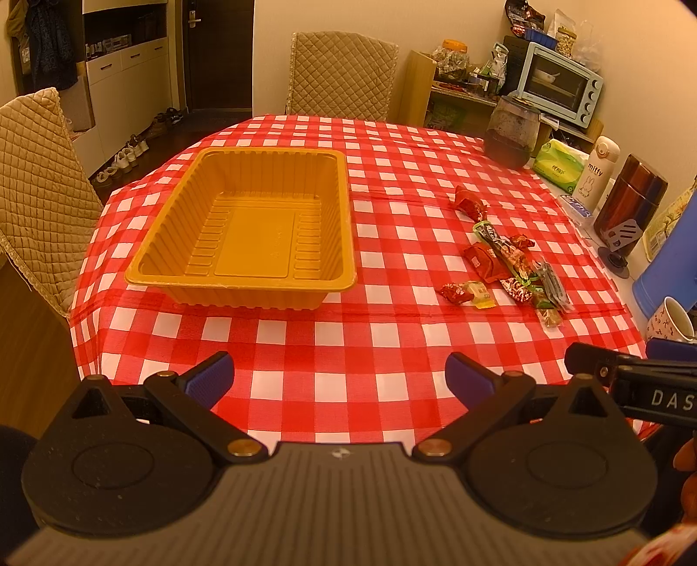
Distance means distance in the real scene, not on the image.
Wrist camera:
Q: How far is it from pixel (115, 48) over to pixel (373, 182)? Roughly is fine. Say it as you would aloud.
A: two thousand six hundred seventy-two millimetres
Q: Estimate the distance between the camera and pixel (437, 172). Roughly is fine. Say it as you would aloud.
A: five hundred eighty-three millimetres
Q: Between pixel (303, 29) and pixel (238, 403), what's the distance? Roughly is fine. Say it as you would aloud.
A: one thousand five hundred twenty-four millimetres
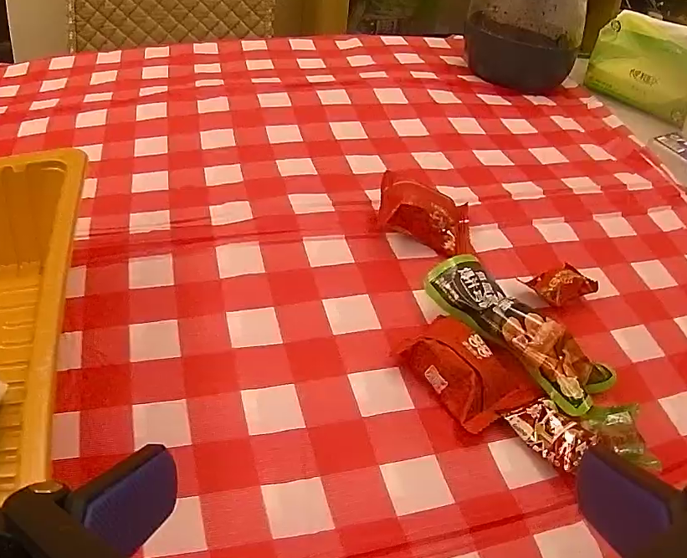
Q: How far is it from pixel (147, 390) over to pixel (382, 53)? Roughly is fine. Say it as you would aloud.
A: five hundred one millimetres
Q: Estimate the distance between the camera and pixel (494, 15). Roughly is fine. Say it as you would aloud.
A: five hundred eighty-two millimetres
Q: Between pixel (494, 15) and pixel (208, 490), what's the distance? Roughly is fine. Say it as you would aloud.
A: five hundred twenty-nine millimetres
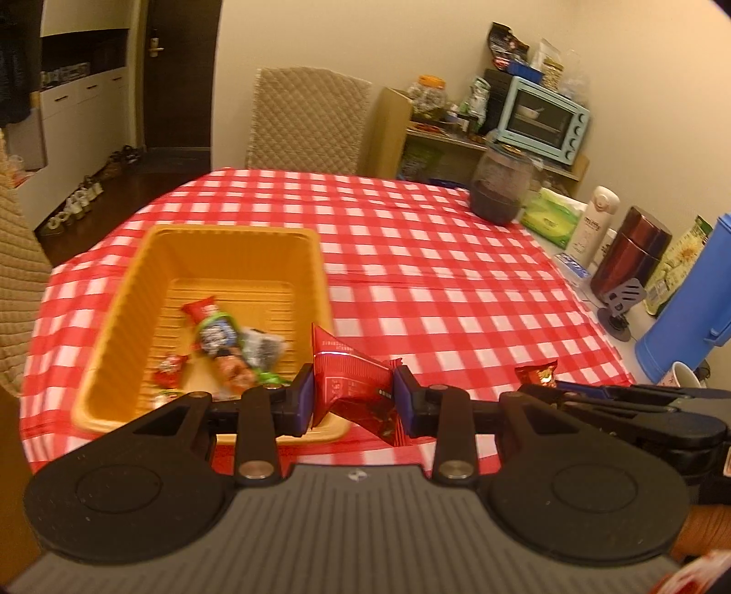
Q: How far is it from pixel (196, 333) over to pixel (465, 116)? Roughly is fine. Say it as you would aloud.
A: one thousand two hundred seventeen millimetres
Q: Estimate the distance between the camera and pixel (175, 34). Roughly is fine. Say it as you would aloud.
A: two thousand thirty-three millimetres
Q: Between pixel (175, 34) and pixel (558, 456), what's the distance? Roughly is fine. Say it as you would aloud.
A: three thousand four hundred nineteen millimetres
